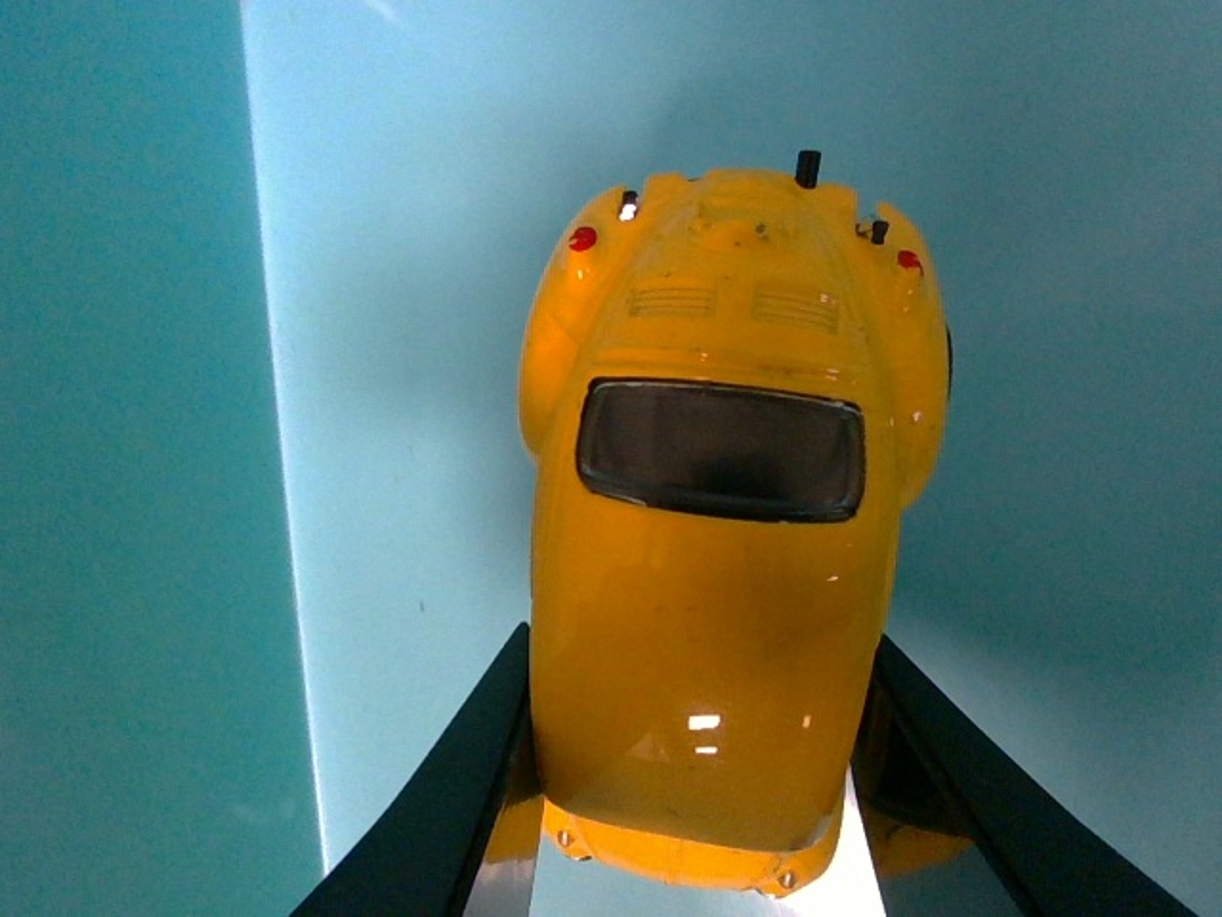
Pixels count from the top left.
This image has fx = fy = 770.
Q1. What does the yellow beetle toy measure lengthwise?
A1. I'd say 3.1 inches.

Q2. Determine the physical width of the yellow beetle toy.
A2. I'd say 1.4 inches.

Q3. Find the distance between the yellow beetle toy and the camera.
A3. Estimated at 2.8 inches.

